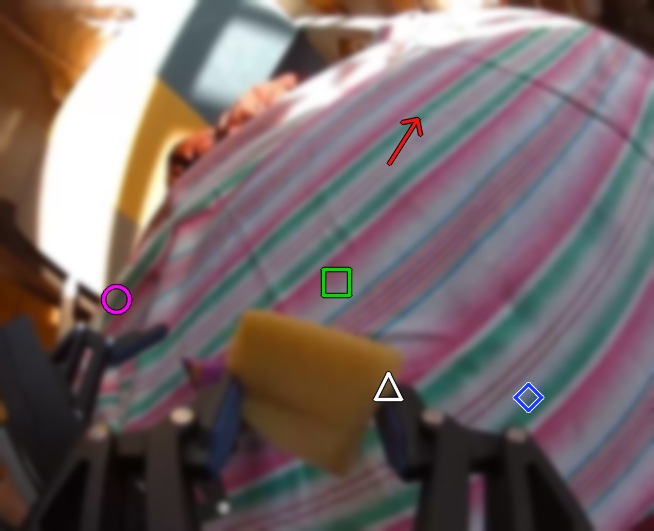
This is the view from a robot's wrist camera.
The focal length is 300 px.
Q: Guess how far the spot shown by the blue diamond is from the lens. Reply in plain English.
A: That's 12.0 cm.
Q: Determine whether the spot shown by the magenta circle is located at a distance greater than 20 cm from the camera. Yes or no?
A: Yes.
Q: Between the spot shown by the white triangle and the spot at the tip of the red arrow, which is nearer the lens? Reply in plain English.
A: The spot shown by the white triangle is nearer.
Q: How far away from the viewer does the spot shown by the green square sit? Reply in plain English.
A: Maybe 21.5 cm.
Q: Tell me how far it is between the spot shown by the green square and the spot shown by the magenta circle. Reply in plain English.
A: 32.1 cm or so.
